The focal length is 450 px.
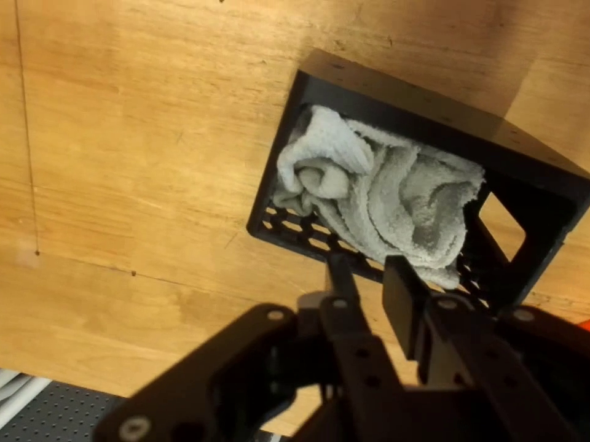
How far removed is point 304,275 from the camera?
0.375m

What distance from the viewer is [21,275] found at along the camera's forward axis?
40.4cm

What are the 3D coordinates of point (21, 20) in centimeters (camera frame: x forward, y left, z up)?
(31.3, 19.2, 14.1)

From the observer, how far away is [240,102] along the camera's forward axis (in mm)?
321

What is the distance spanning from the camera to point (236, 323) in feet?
0.385

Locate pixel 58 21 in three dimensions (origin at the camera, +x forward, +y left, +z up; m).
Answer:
(0.311, 0.164, 0.139)

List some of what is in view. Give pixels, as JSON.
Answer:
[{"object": "white towel", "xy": [401, 196]}, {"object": "black basket", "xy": [431, 117]}]

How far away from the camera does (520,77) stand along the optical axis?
0.974ft

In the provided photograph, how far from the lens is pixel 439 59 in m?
0.297

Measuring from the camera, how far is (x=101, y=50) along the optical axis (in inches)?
12.46

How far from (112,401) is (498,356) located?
39.12 inches

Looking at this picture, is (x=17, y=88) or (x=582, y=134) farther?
(x=17, y=88)

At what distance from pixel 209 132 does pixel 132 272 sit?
0.486 feet

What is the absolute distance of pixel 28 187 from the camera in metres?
0.367

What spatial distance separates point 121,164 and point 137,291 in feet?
0.385

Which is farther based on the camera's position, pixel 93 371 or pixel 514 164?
pixel 93 371

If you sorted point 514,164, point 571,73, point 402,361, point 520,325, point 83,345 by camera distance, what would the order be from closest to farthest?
point 520,325, point 514,164, point 571,73, point 402,361, point 83,345

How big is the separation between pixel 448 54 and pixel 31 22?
0.941 ft
